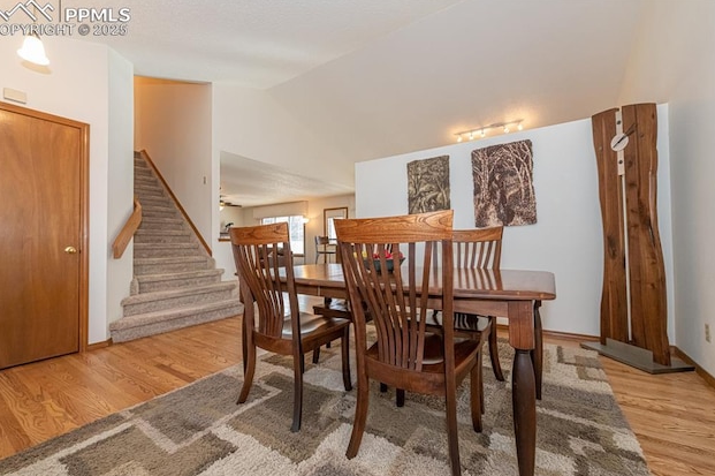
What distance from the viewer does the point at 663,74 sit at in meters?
2.45

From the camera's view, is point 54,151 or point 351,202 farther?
point 351,202

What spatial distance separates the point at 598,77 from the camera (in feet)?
12.3

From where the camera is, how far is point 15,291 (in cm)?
227

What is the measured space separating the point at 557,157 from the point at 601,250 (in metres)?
0.91

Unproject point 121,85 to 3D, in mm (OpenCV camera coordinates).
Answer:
(-2442, -1569, 3082)

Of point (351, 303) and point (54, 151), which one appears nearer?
point (351, 303)

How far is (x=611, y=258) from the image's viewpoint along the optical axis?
7.60ft

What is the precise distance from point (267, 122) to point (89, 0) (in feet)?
9.97

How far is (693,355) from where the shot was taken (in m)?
1.98

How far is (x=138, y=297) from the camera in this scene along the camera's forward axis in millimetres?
3107

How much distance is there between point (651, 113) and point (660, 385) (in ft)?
5.99

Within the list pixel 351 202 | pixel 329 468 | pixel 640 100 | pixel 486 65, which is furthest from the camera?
pixel 351 202

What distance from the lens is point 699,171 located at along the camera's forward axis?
1931mm

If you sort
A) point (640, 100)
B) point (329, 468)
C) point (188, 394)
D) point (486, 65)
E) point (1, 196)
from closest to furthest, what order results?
point (329, 468), point (188, 394), point (1, 196), point (640, 100), point (486, 65)

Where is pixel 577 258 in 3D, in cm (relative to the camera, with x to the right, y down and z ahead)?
(196, 19, 269)

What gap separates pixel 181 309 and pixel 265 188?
14.6 ft

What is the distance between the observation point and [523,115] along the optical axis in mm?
4474

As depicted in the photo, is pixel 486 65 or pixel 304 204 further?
pixel 304 204

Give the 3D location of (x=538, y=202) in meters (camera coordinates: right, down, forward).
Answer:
(1.70, -0.33, 2.84)

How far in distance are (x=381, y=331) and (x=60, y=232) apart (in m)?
2.93

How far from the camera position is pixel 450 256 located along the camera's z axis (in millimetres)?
1024

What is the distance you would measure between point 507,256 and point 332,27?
3001 mm
